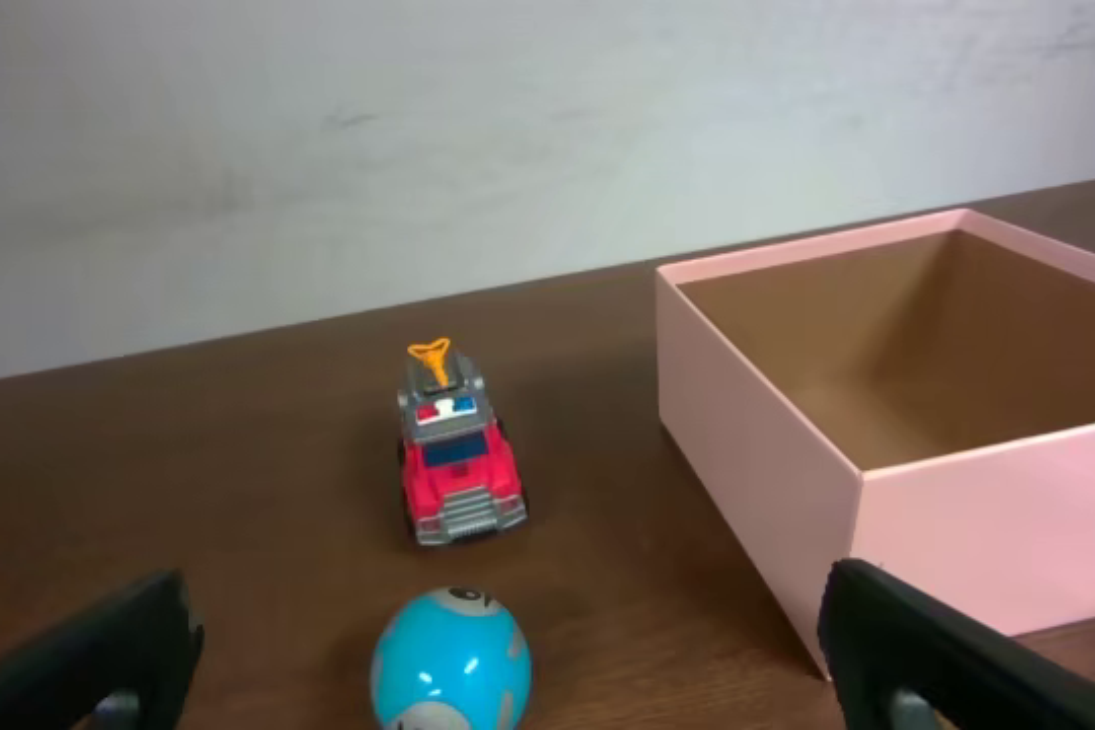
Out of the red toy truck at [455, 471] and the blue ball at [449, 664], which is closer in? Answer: the blue ball
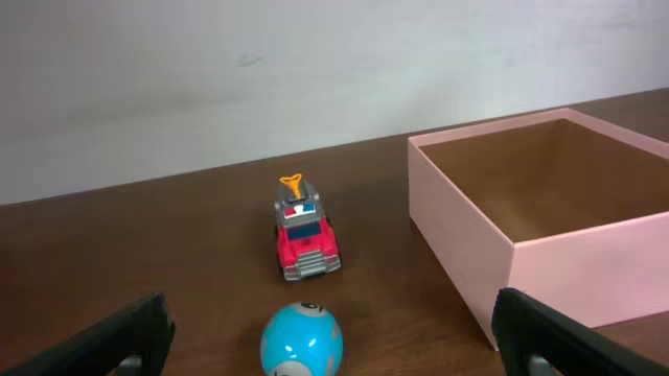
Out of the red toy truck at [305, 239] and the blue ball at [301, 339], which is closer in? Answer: the blue ball
